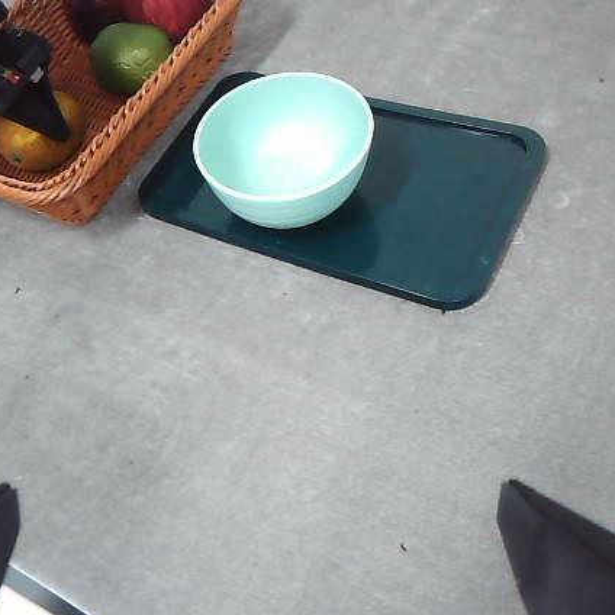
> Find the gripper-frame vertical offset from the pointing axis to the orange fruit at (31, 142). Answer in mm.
Move the gripper 36 mm up.
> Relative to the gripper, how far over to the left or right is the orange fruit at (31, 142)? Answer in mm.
For the orange fruit at (31, 142): 170 mm left.
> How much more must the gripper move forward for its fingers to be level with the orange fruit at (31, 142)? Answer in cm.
About 40.9 cm along the axis.
